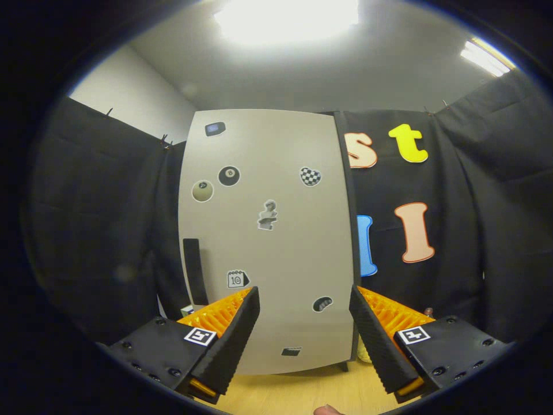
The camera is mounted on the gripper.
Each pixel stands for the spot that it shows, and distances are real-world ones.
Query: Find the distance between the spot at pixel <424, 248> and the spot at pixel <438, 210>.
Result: 19.5 centimeters
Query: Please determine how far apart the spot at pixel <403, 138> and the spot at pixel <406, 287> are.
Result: 76.1 centimeters
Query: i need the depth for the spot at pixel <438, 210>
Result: 56.5 centimeters
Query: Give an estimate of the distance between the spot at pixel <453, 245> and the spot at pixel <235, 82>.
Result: 231.6 centimeters
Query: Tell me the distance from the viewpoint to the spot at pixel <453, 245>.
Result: 50.7 centimeters
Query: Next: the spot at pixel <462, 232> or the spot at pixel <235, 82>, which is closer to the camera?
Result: the spot at pixel <462, 232>
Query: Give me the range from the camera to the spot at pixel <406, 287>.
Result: 56.7 centimeters
